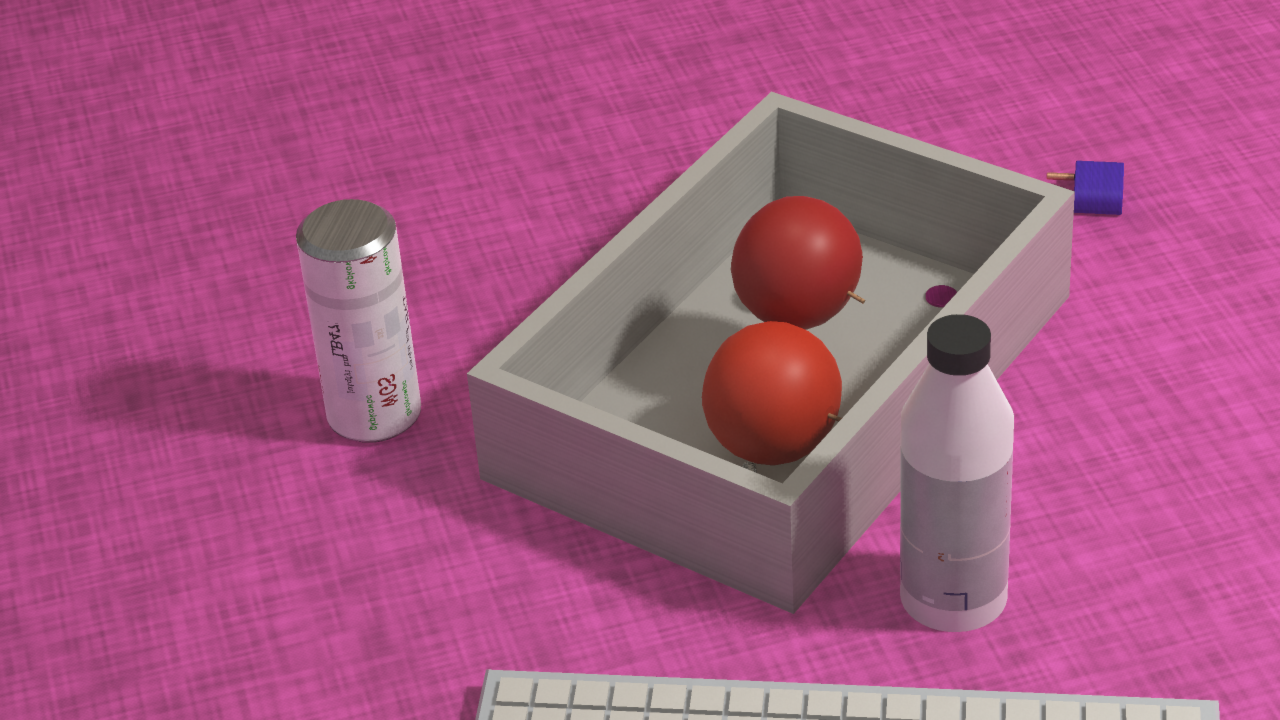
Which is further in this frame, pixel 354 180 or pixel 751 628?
pixel 354 180

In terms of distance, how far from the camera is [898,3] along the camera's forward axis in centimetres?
185.6

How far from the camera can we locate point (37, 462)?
60.94 inches

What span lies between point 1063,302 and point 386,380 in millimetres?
393

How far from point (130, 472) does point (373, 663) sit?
0.694 ft

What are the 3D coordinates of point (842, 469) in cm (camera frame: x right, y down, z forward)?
(10.3, 5.5, 141.5)

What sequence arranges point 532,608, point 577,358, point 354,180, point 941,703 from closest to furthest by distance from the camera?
point 941,703, point 532,608, point 577,358, point 354,180

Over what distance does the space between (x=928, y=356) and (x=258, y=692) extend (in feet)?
1.238

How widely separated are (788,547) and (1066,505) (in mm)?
171

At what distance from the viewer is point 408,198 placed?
1.719 metres

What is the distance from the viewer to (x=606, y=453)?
56.61 inches

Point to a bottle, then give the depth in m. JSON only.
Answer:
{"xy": [956, 483], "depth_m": 1.343}

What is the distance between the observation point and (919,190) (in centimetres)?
161.2

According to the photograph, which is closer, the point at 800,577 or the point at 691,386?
the point at 800,577

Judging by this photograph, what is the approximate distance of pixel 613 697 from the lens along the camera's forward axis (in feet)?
4.472

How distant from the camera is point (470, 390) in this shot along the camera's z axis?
147.5 cm

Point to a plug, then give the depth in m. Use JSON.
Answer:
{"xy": [1096, 186], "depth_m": 1.659}

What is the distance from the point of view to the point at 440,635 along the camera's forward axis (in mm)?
1426

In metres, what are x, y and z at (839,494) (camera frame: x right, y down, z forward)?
(0.102, 0.068, 1.422)
